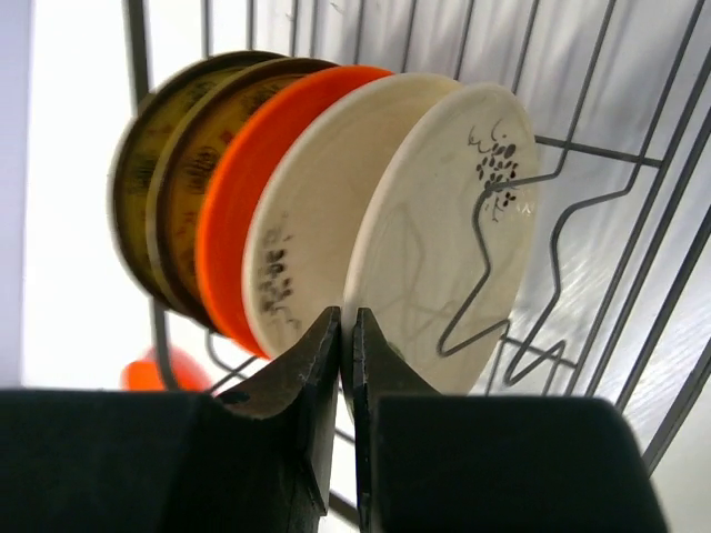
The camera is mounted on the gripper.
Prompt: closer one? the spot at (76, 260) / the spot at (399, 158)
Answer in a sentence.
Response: The spot at (399, 158) is closer to the camera.

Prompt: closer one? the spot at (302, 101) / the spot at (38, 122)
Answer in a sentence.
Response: The spot at (302, 101) is closer to the camera.

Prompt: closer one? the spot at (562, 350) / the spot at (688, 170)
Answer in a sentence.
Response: The spot at (688, 170) is closer to the camera.

